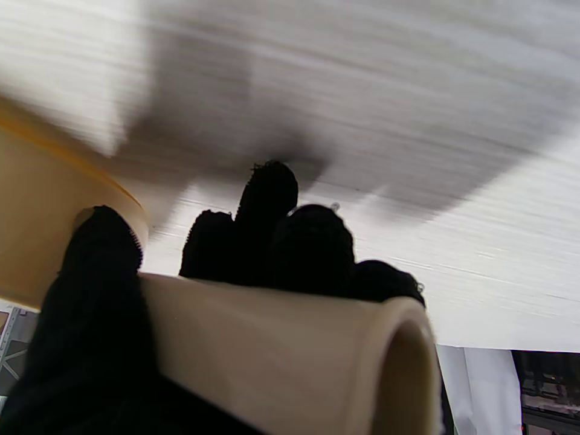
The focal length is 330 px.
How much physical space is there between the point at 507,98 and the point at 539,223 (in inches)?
2.68

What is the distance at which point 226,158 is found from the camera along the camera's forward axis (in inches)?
4.11

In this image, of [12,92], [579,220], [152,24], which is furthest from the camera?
[579,220]

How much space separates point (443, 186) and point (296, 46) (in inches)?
2.54

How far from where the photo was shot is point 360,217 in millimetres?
134

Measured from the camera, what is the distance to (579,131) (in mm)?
74

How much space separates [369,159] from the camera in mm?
95

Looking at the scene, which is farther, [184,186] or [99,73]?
[184,186]

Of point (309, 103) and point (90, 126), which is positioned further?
point (90, 126)

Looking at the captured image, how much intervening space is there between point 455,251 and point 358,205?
61mm

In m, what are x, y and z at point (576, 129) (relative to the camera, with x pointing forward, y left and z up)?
(0.074, -0.060, 0.018)

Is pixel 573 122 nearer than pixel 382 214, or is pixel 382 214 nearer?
pixel 573 122

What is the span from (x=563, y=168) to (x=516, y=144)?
0.018 metres

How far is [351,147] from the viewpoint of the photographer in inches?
3.56

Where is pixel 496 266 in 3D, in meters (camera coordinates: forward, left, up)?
(0.166, -0.099, -0.024)

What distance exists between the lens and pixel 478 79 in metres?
0.065

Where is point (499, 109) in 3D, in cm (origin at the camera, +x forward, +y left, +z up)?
(7.1, -4.3, 2.2)

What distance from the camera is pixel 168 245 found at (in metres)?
0.224

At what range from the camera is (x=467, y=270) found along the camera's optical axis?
0.591ft

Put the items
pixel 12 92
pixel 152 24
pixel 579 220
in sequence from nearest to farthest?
pixel 152 24
pixel 12 92
pixel 579 220

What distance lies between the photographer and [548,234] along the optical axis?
12.4 cm

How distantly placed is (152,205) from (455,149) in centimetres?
12.9

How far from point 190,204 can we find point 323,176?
0.070m
